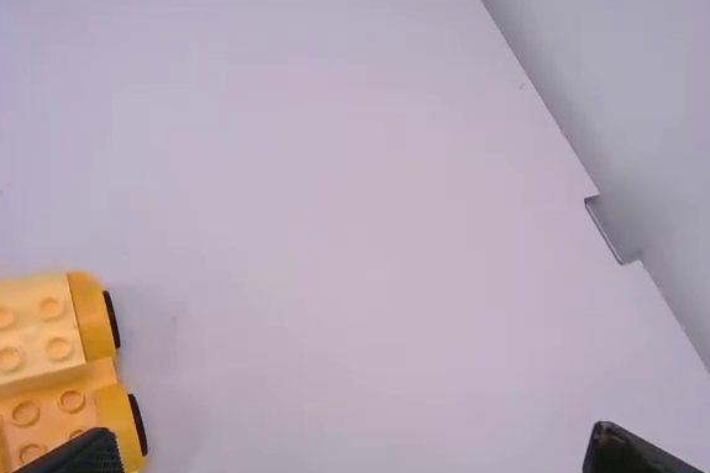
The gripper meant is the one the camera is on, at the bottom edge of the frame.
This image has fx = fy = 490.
How far is the black wheel at 133,404 from the end effector fingertips?
14.2cm
Relative to my fingertips, how far to the side is the pale yellow block at 24,318?
left by 12.2cm
